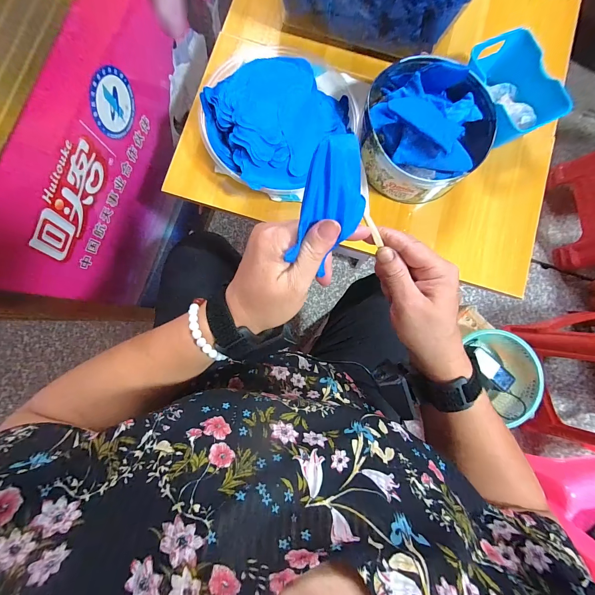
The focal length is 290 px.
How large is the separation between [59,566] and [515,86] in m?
0.728

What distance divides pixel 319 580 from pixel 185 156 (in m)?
0.513

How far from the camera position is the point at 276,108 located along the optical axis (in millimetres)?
407

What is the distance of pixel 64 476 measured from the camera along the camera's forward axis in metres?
0.168

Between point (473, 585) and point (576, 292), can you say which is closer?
point (473, 585)

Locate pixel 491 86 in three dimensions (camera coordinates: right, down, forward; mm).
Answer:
(318, -346, 467)

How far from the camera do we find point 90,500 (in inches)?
6.53

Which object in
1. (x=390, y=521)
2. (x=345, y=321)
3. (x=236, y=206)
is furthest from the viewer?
(x=345, y=321)

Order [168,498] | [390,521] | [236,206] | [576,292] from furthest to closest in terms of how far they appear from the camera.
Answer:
1. [576,292]
2. [236,206]
3. [390,521]
4. [168,498]

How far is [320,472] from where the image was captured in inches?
7.91

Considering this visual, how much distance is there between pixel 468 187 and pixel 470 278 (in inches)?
6.02

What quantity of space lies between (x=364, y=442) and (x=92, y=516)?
18.1 centimetres

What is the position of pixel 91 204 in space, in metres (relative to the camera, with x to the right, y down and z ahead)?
(-0.314, -0.142, 0.436)

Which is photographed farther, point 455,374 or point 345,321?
point 345,321

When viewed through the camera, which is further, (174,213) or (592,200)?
(592,200)

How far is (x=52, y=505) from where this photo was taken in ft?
0.518

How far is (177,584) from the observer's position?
13.3 cm

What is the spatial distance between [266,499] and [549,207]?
127.5 cm

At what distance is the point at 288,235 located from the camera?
21.8 centimetres

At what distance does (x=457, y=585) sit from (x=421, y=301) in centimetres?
17.9

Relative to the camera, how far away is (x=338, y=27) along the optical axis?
0.453 metres

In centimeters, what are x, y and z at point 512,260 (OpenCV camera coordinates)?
(35.1, -6.0, 46.6)

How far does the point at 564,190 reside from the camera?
936 millimetres
